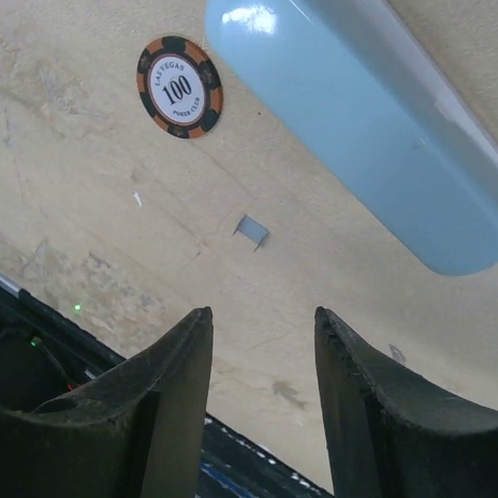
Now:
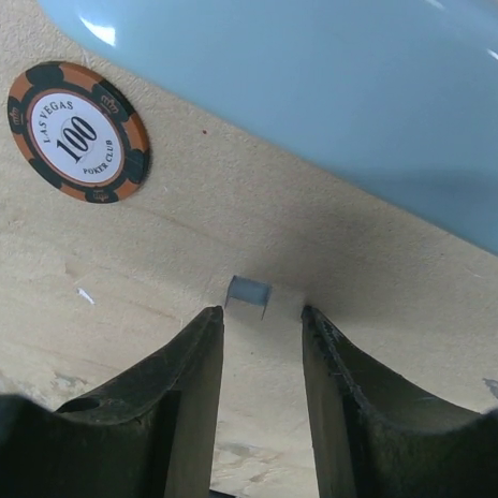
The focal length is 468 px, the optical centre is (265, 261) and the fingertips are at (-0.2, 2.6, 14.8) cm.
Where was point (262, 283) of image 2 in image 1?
[262, 227]
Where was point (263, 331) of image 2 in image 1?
[252, 263]
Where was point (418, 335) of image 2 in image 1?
[354, 298]
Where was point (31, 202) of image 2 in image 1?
[128, 120]
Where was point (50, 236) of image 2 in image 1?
[131, 148]
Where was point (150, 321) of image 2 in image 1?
[176, 232]
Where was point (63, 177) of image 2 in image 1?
[158, 111]
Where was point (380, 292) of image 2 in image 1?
[338, 258]
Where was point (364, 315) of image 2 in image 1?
[323, 272]
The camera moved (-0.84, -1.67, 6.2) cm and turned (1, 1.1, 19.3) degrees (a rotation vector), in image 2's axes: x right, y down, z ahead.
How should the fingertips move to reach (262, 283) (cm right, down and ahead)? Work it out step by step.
Match in image 1: (262, 227)
Lens distortion: small
Without the rotation = (262, 227) rotated by (-1, -1.1, -19.3) degrees = (243, 239)
Parallax in y = 239 - 283 = -44 px
Pixels from centre = 239 - 261 = -22 px
Depth = (focal length * move down - pixels from centre * move ahead) / parallax = (468 * (-1.67) - (-22) * 6.2) / (-44) = (-781.56 - (-136.4)) / (-44) = -645.16 / (-44) = 14.7 cm
Right of the camera = (x - centre x) * depth / focal length = (262 - 265) * 14.7 / 468 = -0.1 cm
Down from the camera = (y - centre y) * depth / focal length = (283 - 261) * 14.7 / 468 = 0.7 cm
Offset = (right, down, depth) - fingertips = (-0.1, 0.7, 14.7) - (-0.2, 2.6, 14.8) = (0.1, -1.9, -0.1) cm
Would the fingertips close on that exact spot? maybe
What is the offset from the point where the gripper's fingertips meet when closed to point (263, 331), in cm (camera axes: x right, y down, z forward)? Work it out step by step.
Match in image 1: (252, 263)
Lens distortion: small
Without the rotation = (252, 263) rotated by (-1, -1.1, -19.3) degrees = (246, 277)
Parallax in y = 277 - 331 = -54 px
Pixels from centre = 277 - 261 = 16 px
Depth = (focal length * move down - pixels from centre * move ahead) / parallax = (468 * (-1.67) - 16 * 6.2) / (-54) = (-781.56 - 99.2) / (-54) = -880.76 / (-54) = 16.3 cm
Right of the camera = (x - centre x) * depth / focal length = (263 - 265) * 16.3 / 468 = -0.1 cm
Down from the camera = (y - centre y) * depth / focal length = (331 - 261) * 16.3 / 468 = 2.4 cm
Offset = (right, down, depth) - fingertips = (-0.1, 2.4, 16.3) - (-0.2, 2.6, 14.8) = (0.1, -0.2, 1.5) cm
Would the fingertips close on that exact spot? maybe
